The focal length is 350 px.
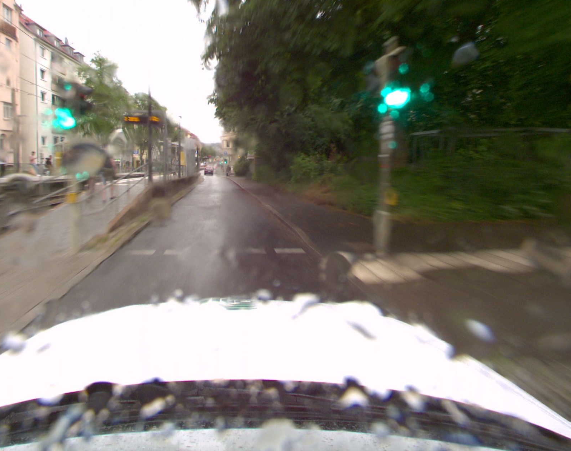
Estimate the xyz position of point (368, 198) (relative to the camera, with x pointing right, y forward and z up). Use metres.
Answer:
(2.28, 10.57, 0.81)

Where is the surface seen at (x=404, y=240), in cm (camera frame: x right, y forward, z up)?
(220, 733, -23)

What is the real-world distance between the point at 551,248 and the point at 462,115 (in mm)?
18849

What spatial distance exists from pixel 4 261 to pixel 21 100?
42448 mm

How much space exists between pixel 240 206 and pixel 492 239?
8614 mm

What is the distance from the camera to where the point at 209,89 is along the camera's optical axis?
12.2 metres

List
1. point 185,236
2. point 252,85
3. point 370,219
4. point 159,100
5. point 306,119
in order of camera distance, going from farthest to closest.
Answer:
point 159,100, point 306,119, point 252,85, point 370,219, point 185,236

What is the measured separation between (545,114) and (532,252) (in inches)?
561

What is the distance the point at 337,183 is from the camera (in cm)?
1433

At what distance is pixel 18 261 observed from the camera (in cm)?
519

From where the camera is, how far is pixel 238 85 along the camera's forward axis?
31.8ft

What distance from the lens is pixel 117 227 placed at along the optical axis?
7889 mm

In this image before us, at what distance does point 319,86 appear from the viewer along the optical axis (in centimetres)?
1068

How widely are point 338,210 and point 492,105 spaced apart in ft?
54.7

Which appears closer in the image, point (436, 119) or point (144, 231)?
point (144, 231)

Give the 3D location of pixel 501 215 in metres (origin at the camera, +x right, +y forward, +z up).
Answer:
(5.01, 9.43, 0.33)

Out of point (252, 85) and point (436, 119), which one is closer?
point (252, 85)

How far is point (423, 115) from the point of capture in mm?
22085

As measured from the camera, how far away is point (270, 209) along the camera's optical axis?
487 inches

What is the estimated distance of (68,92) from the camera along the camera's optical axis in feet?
16.6

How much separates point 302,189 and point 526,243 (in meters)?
11.3

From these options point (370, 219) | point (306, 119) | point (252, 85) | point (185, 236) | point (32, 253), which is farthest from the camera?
point (306, 119)

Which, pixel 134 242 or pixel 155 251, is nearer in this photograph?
pixel 155 251
